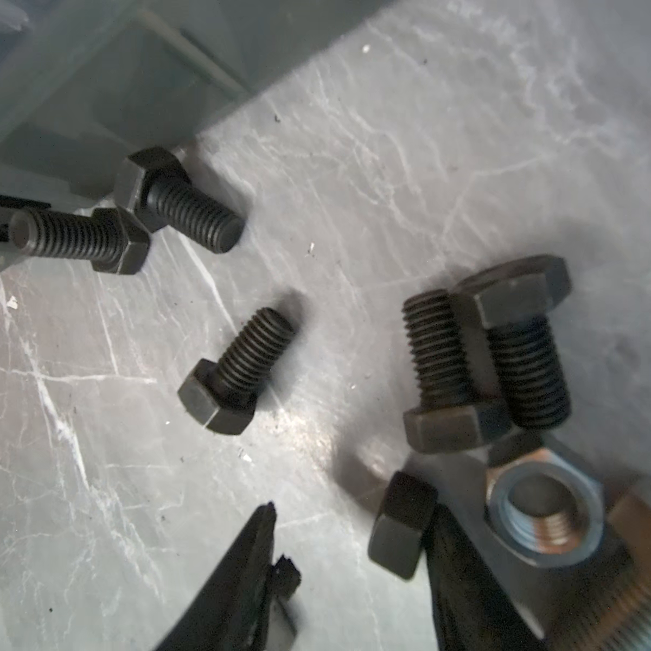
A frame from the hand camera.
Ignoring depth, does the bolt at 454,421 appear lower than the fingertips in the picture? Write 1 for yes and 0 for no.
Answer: 0
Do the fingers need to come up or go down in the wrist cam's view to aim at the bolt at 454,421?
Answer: up
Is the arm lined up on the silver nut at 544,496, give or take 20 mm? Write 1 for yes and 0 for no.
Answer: 0
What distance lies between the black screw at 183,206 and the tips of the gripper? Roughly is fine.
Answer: 95 mm
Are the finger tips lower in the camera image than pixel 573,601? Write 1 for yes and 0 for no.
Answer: 0
